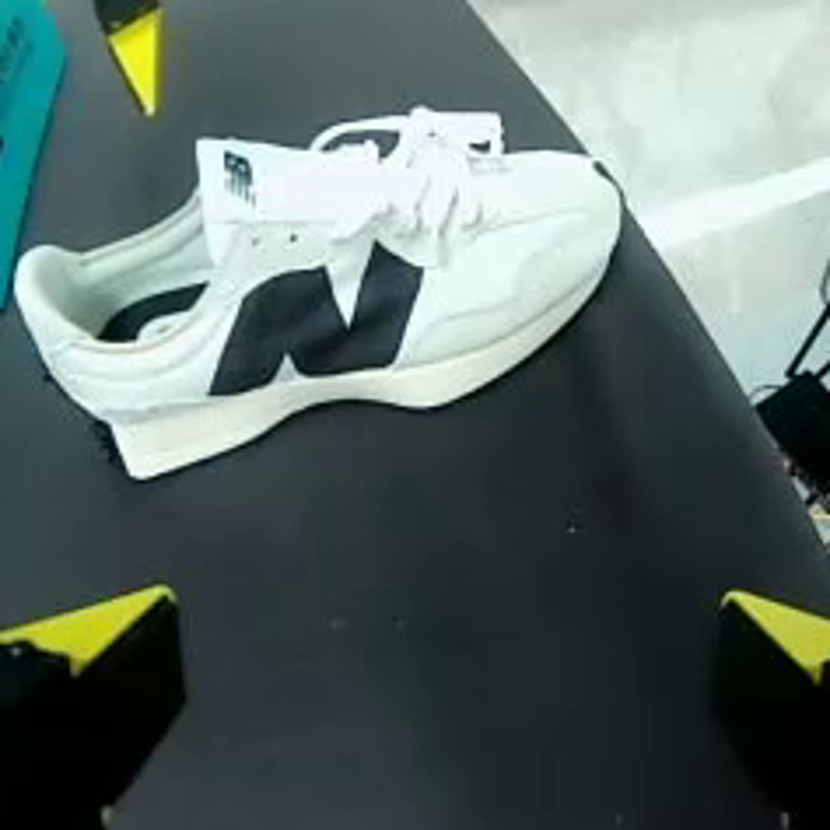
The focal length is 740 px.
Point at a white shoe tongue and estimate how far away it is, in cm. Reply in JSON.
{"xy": [253, 187], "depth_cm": 28.6}
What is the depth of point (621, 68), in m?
1.75
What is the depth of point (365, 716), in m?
0.27
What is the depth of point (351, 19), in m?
0.60
